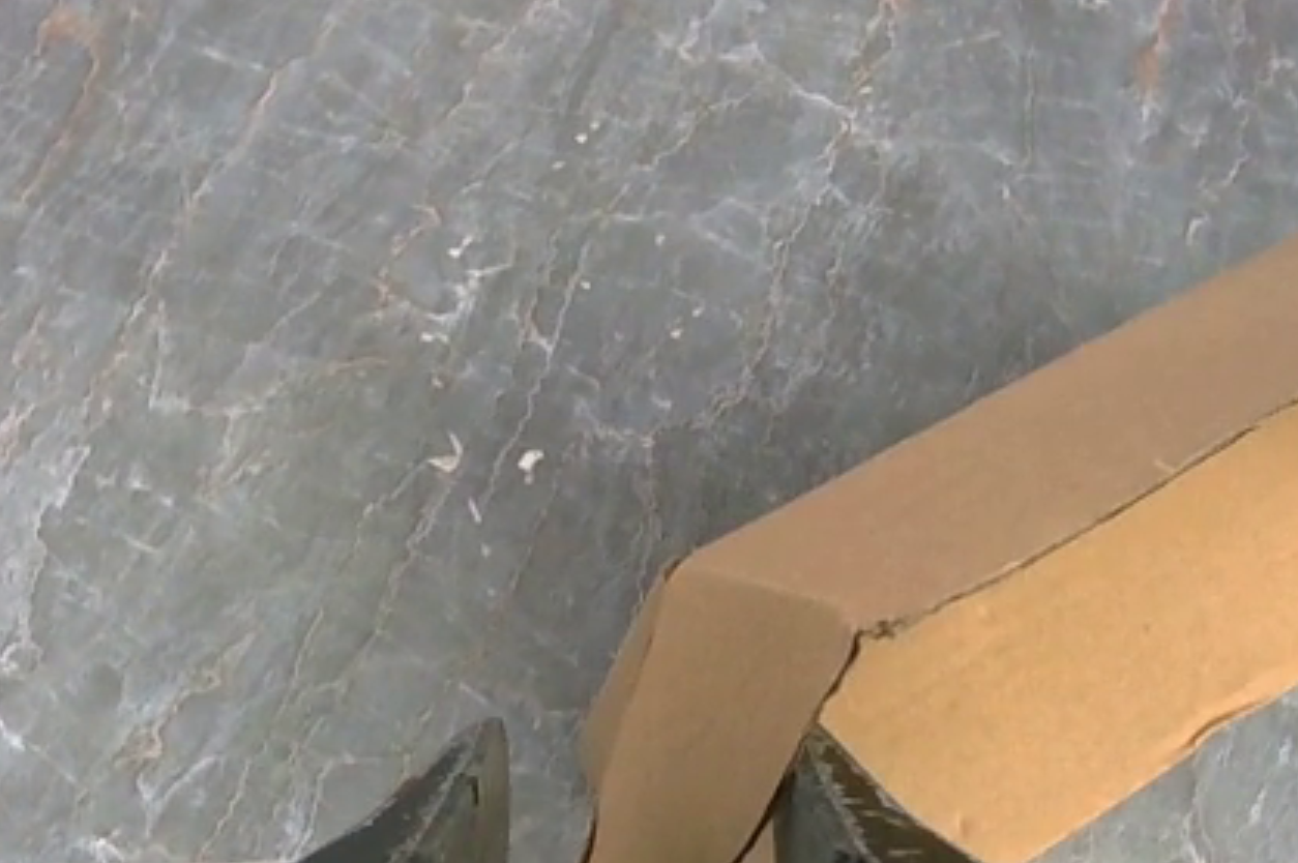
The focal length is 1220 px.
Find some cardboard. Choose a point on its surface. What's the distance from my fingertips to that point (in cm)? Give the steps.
Where the fingertips would meet: at (636, 755), depth: about 14.9 cm
Cardboard: at (1060, 585), depth: about 17.3 cm
Forward = object depth - fingertip depth = 17.3 - 14.9 = 2.4 cm
Right of the fingertips: about 6.0 cm
Down from the fingertips: about -2.1 cm
Distance = sqrt(forward^2 + right^2 + down^2) = sqrt(2.4^2 + 6.0^2 + (-2.1)^2) = 6.8 cm
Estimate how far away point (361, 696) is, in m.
0.344
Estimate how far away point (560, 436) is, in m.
0.374
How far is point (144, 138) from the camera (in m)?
0.387
